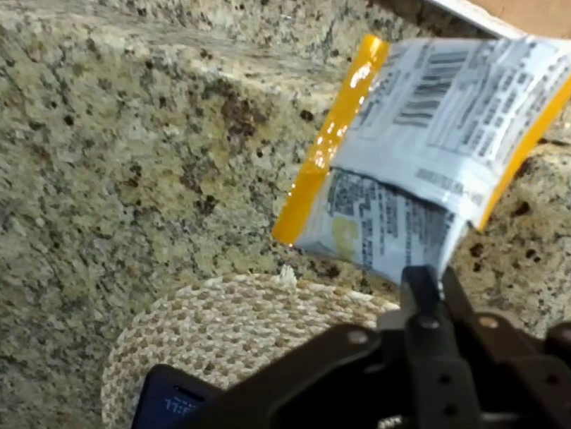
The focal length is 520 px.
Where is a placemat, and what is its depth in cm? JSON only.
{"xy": [202, 331], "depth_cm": 39.0}
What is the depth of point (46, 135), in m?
0.340
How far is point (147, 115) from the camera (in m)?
0.318
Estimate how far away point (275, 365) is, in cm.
11.0
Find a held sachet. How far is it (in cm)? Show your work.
Position in the image: (448, 128)
Endpoints: (370, 270), (483, 39)
Apparent span = sqrt((483 - 370)^2 + (270 - 39)^2) = 257 px
True span ≈ 7.8 cm
Distance = focal length * true span / apparent span = 520 * 7.8 / 257 = 15.8 cm
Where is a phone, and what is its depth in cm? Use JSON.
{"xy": [159, 405], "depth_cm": 41.7}
